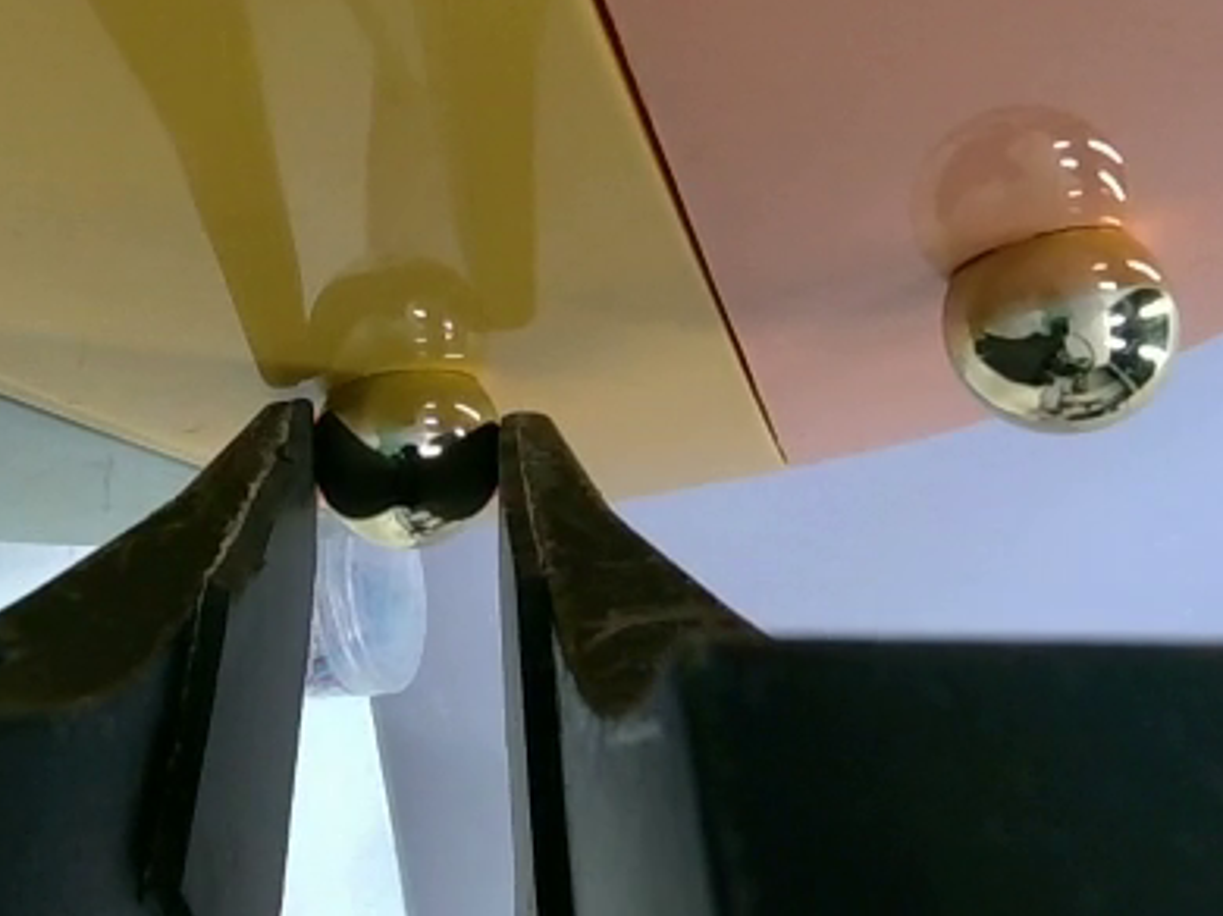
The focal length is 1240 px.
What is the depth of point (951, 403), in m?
0.17
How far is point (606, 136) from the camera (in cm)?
10.7
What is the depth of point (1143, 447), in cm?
46.0
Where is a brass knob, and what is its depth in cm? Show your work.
Location: (1058, 321)
Opposite edges: (1036, 236), (1090, 426)
Span in the image = sqrt((1090 - 1036)**2 + (426 - 236)**2) = 198 px
Physical span ~ 2.1 cm
Distance from the camera = focal length * physical span / span in the image = 1240 * 2.1 / 198 = 13.2 cm
